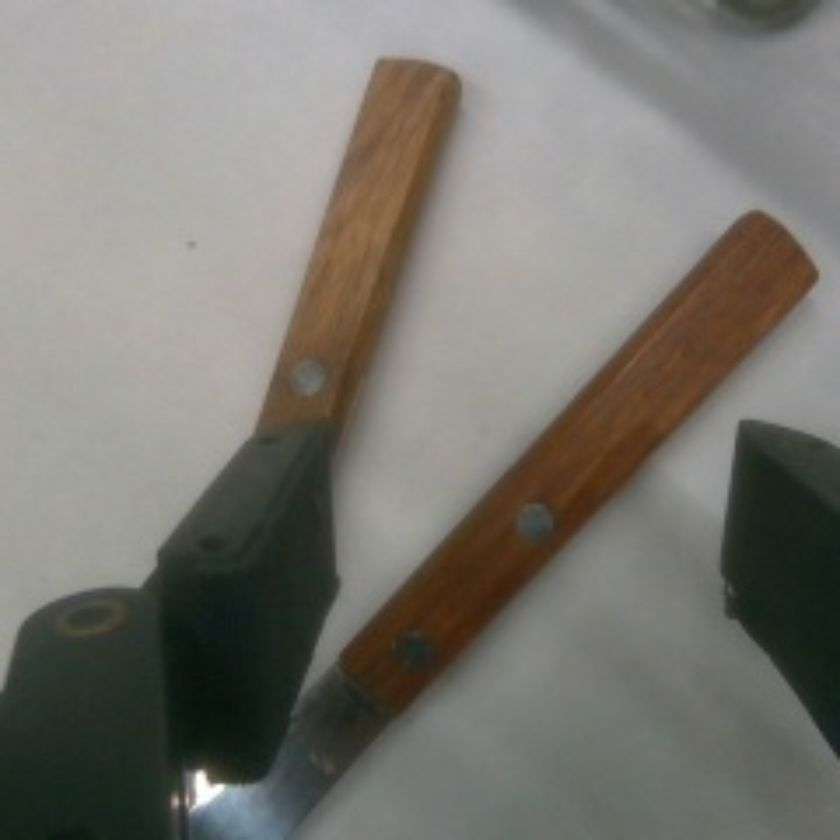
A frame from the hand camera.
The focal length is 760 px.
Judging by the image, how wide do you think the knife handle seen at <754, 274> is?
0.014 meters
